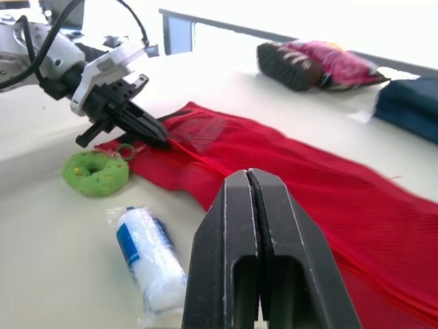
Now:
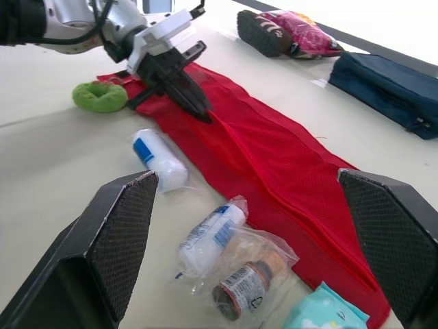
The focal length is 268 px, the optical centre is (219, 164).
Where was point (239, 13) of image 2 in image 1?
[258, 47]
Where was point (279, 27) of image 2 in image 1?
[306, 57]
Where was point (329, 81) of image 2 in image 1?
[375, 115]
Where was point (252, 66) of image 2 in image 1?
[277, 104]
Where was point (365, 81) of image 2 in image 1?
[425, 113]
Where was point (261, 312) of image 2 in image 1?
out of view
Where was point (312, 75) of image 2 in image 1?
[351, 109]
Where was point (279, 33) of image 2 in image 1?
[307, 63]
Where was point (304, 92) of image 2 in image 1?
[346, 132]
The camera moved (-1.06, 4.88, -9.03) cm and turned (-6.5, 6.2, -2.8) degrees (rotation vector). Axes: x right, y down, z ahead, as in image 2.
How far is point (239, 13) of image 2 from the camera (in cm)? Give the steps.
Same point in image 1: (258, 47)
Lens distortion: small
Without the rotation = (258, 47) rotated by (6.5, -6.2, 2.8) degrees = (237, 12)
Disparity in x = 237 − 239 = -2 px, too small to triangulate
Depth ≈ 64.1 cm
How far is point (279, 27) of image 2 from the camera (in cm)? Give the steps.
Same point in image 1: (306, 57)
Lens distortion: small
Without the rotation = (306, 57) rotated by (6.5, -6.2, 2.8) degrees = (284, 28)
Disparity in x = 284 − 279 = 5 px, too small to triangulate
Depth ≈ 58.2 cm
